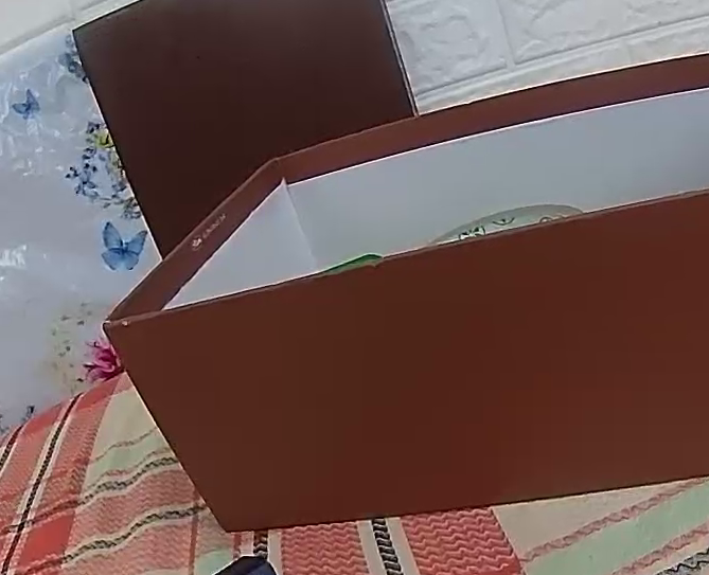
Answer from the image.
How far back from the lens is the spot at x=478, y=384 in millimeters?
240 millimeters
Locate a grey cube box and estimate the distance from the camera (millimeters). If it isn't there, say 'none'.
none
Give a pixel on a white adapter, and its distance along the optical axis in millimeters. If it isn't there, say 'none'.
none
